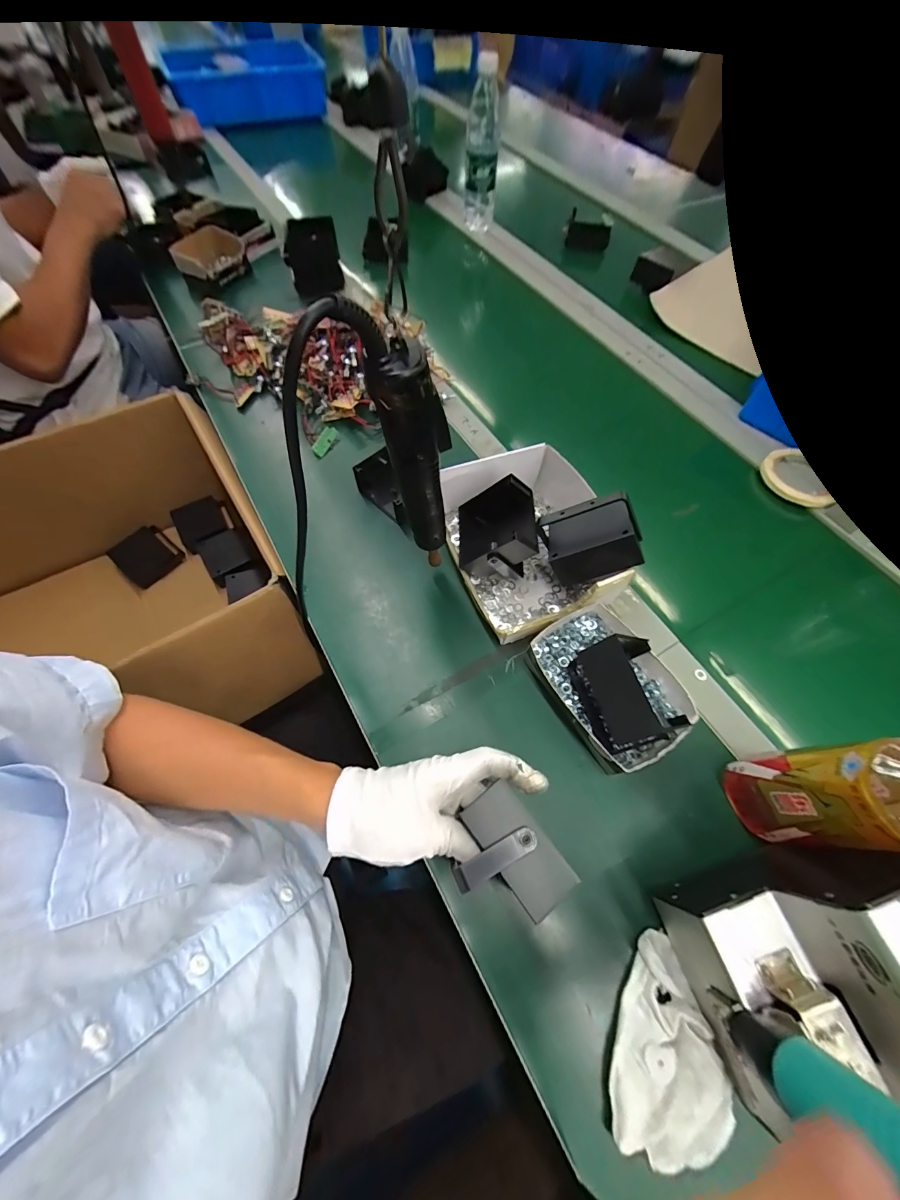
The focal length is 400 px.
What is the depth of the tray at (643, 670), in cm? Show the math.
Endpoints: (560, 620), (664, 757)
Real size: about 17.2 cm
Apparent size = sqrt((664 - 560)^2 + (757 - 620)^2) = 172 px
Distance = focal length * real size / apparent size = 400 * 17.2 / 172 = 40.0 cm
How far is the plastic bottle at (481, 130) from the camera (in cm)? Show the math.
Endpoints: (484, 49), (479, 231)
Real size: about 36.4 cm
Apparent size = sqrt((484 - 479)^2 + (231 - 49)^2) = 182 px
Distance = focal length * real size / apparent size = 400 * 36.4 / 182 = 80.0 cm
